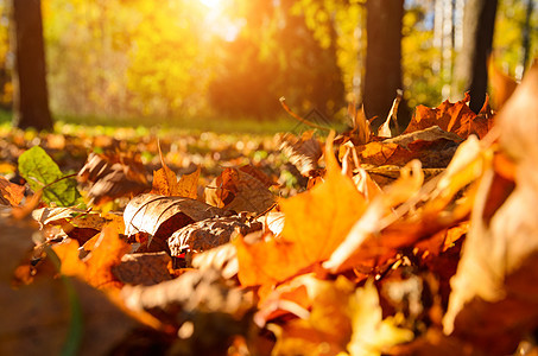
**Question:** How wide does the pale dry leaf at (302,151) measure?
A. 4.4 centimetres
B. 2.4 centimetres
**Answer:** A

**Question:** How wide does the dry stick at (299,118) measure (centimeters)?
**Answer:** 0.3 centimetres

**Question:** Is it the pale dry leaf at (302,151) or the green foliage at (48,178) that's closer to the camera?
A. the green foliage
B. the pale dry leaf
**Answer:** B

**Question:** Compute the depth of the dry brown leaf at (304,229) in camera coordinates.
A. 92.4 centimetres
B. 56.8 centimetres
**Answer:** B

**Question:** What's the straight distance from the pale dry leaf at (302,151) over to the dry stick at (299,118)?
A. 4.0 centimetres
B. 2.7 centimetres
C. 5.8 centimetres
**Answer:** C

**Question:** Length of the straight line joining the dry brown leaf at (304,229) and the green foliage at (48,178)?
A. 13.8 centimetres
B. 32.4 centimetres
C. 21.1 centimetres
D. 49.6 centimetres
**Answer:** D

